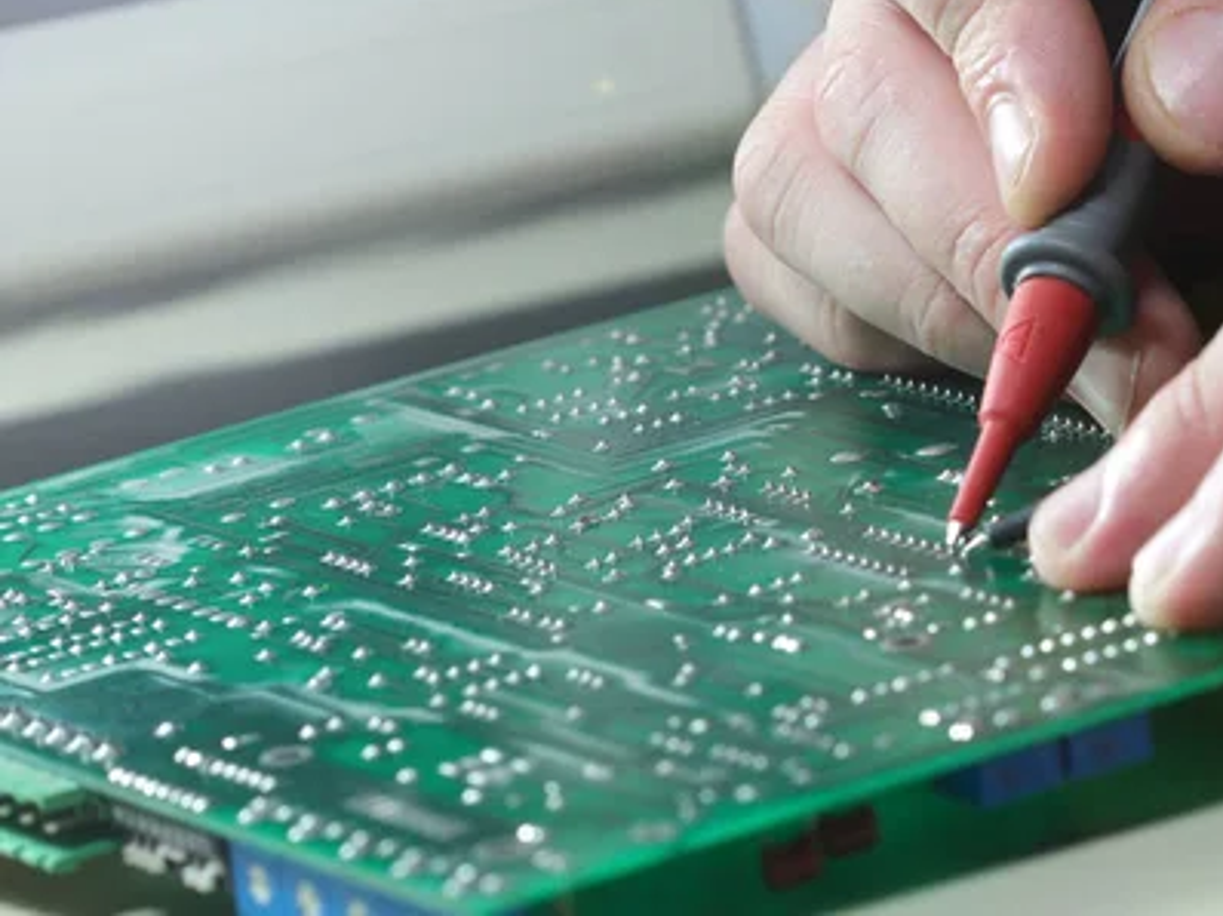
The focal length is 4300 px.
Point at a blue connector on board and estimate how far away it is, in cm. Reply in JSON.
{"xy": [1052, 763], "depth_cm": 37.1}
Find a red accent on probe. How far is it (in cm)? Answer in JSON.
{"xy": [1024, 385], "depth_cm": 42.7}
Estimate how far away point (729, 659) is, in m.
0.390
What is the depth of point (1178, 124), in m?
0.446
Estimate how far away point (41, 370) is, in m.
0.553
